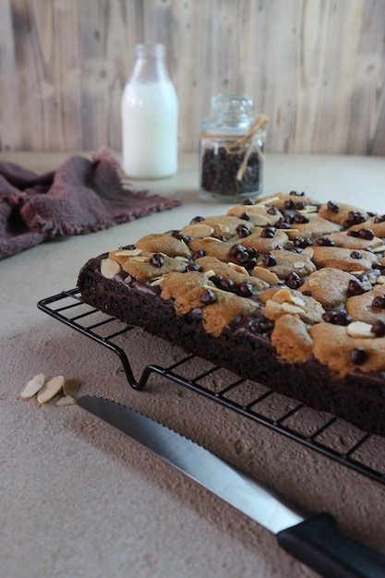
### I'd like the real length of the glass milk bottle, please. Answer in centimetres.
Around 20cm, longest side.

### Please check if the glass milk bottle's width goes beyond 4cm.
yes

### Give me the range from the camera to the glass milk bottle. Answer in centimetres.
Depth: 135cm.

